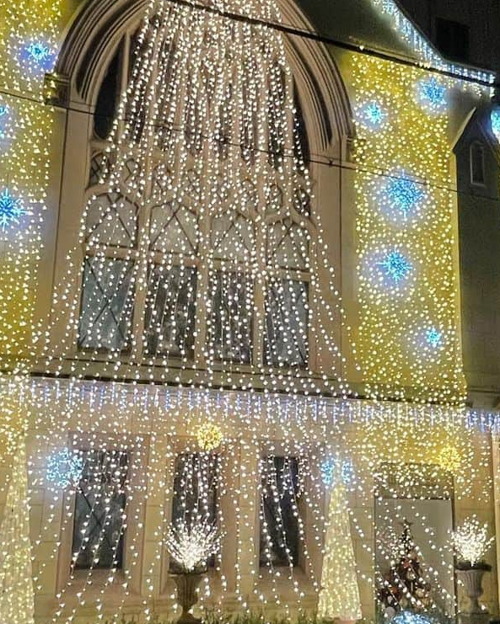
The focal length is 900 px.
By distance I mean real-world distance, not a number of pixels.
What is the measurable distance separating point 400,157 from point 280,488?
7.39 meters

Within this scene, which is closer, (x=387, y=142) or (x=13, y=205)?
(x=13, y=205)

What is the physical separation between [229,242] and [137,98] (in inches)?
130

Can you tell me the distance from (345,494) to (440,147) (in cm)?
787

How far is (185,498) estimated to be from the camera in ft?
54.1

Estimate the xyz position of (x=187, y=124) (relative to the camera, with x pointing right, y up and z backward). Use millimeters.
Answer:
(-1222, 3707, -17771)

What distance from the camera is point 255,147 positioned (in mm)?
17539

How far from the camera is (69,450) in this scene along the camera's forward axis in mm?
15636

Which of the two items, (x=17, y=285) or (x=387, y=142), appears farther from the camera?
(x=387, y=142)

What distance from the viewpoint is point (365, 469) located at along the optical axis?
17.2 meters

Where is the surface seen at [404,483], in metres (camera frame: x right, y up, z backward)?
(3.00, -3.33, -17.46)

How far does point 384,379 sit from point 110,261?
5.78m

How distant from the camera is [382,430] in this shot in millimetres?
17431

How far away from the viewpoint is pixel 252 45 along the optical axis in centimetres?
1862

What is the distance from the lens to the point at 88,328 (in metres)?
16.6

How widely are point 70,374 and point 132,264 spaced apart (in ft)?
8.28

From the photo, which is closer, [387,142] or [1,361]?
[1,361]

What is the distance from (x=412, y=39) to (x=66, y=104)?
7.92 meters

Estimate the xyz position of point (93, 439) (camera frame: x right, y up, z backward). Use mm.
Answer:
(-2675, -2178, -15891)

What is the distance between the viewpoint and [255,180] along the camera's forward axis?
18.0 meters

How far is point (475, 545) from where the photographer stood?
51.5 feet
